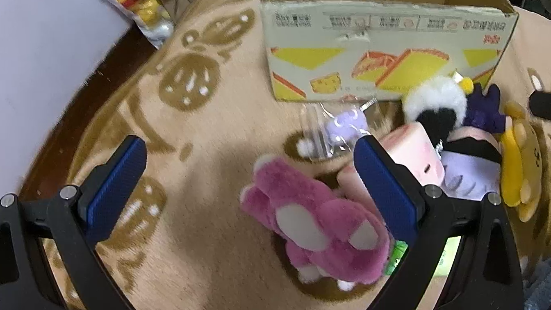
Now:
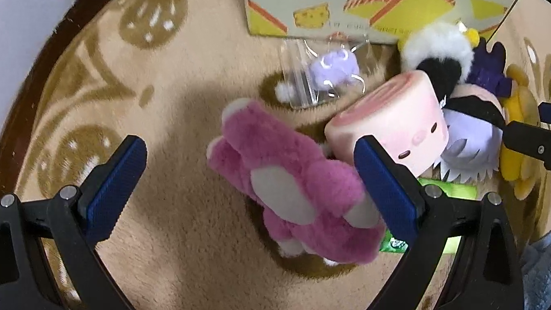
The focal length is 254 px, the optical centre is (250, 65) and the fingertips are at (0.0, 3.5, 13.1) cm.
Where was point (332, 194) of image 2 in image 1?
[340, 224]
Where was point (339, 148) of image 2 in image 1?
[350, 191]
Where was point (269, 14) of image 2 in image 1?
[291, 84]
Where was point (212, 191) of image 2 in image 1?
[243, 229]
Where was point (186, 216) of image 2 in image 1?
[220, 250]
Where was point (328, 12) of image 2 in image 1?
[339, 79]
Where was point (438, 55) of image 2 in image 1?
[432, 108]
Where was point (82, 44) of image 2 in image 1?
[123, 103]
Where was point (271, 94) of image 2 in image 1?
[293, 151]
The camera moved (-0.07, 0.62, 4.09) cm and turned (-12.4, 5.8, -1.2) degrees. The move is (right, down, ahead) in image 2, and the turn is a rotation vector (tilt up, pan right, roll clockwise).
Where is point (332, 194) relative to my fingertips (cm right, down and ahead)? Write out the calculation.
Match in image 1: (340, 224)
Lens distortion: too large to triangulate
Estimated depth ~ 9.7 cm
Right of the camera ~ 3.6 cm
Down from the camera ~ 5.7 cm
From the fingertips = (right, down, depth) - fingertips = (3.6, 5.7, 9.7) - (0.0, 3.5, 13.1) = (3.6, 2.2, -3.4) cm
Between the fingers? maybe
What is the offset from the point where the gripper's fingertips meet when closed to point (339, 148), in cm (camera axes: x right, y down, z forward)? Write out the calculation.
Match in image 1: (350, 191)
Lens distortion: too large to triangulate
Estimated depth ~ 13.7 cm
Right of the camera ~ 5.2 cm
Down from the camera ~ 4.9 cm
From the fingertips = (right, down, depth) - fingertips = (5.2, 4.9, 13.7) - (0.0, 3.5, 13.1) = (5.2, 1.4, 0.6) cm
Between the fingers? no
